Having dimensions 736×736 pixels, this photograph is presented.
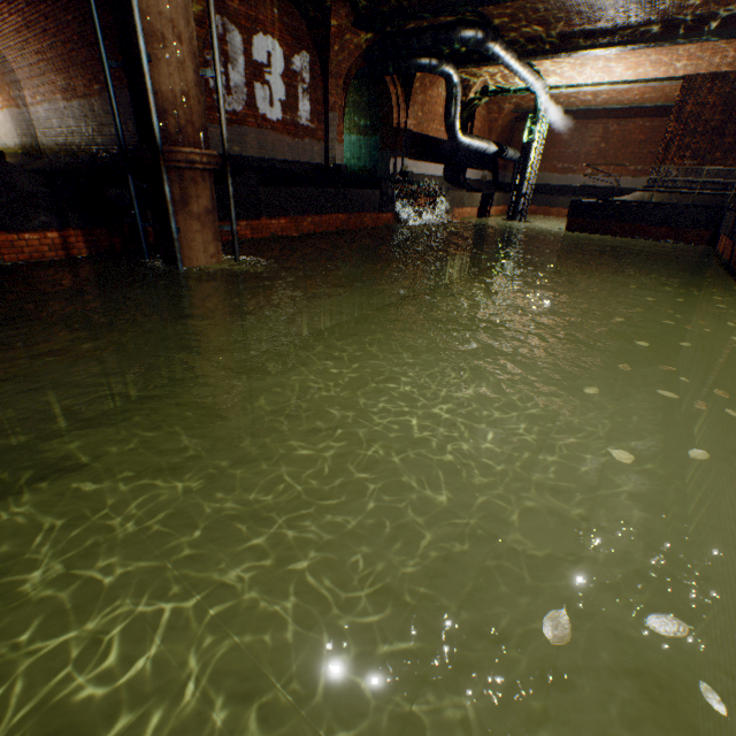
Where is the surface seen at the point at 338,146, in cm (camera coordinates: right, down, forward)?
(-106, -798, 1327)

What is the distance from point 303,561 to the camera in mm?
6043

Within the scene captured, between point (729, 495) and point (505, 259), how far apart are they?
16995 millimetres

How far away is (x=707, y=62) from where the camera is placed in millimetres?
12992

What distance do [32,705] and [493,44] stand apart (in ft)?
57.4

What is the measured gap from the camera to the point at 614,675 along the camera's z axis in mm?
4246

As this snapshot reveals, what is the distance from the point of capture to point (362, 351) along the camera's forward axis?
12.5m

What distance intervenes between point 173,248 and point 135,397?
3740mm

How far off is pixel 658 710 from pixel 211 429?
24.5ft

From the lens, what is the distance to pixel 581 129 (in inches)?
942

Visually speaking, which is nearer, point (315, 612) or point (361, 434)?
point (315, 612)

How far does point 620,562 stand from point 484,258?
2006cm

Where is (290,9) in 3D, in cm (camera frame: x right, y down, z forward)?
(-219, -1011, 1039)

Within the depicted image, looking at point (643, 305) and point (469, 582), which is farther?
point (643, 305)

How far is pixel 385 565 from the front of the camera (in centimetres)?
607

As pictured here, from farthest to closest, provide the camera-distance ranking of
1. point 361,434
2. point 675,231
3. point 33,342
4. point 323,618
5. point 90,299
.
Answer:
point 675,231 → point 361,434 → point 90,299 → point 33,342 → point 323,618

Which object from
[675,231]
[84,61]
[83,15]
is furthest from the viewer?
[675,231]

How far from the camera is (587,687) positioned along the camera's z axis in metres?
4.21

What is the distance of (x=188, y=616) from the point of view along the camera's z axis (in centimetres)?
504

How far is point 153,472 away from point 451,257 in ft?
53.5

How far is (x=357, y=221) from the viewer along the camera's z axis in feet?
39.6

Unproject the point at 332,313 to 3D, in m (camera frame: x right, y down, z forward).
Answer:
(-1.20, -1.86, 12.54)

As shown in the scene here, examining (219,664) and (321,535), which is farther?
(321,535)
